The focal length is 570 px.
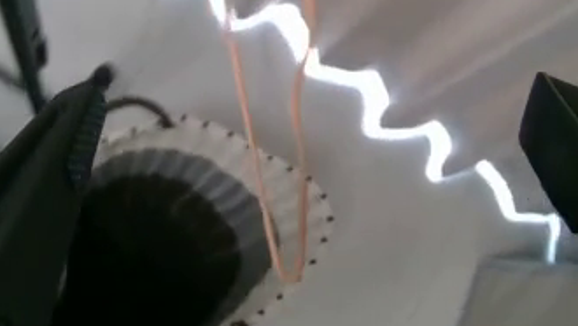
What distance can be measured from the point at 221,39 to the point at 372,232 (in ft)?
1.850

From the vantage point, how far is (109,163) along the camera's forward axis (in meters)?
0.907

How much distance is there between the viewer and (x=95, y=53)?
1198mm

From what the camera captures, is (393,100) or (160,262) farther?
(393,100)

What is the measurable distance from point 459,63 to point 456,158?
0.352 metres

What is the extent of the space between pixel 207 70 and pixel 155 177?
1.041ft

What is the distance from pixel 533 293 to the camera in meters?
1.278

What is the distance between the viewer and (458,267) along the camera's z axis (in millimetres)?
1398

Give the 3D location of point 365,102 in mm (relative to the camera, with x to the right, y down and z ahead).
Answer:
(182, -150, 1381)

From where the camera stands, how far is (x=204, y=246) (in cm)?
110.7

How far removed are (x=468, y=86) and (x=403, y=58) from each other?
14.7 centimetres

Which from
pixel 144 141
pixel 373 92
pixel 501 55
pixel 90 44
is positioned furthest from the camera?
pixel 373 92

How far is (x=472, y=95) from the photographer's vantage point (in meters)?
1.178

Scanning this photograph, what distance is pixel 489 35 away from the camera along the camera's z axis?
3.300 feet

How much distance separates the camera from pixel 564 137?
19.4 cm

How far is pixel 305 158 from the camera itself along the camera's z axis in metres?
1.304

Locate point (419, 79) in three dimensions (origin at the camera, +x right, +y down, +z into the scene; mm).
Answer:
(281, -184, 1232)

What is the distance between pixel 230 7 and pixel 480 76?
570 millimetres

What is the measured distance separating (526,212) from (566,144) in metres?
1.366

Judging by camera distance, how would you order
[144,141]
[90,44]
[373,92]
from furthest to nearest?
[373,92] > [90,44] > [144,141]

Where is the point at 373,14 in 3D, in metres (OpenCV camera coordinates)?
(0.169, -0.300, 1.127)

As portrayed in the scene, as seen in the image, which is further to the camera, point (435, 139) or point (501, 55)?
point (435, 139)

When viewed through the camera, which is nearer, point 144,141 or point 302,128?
point 144,141
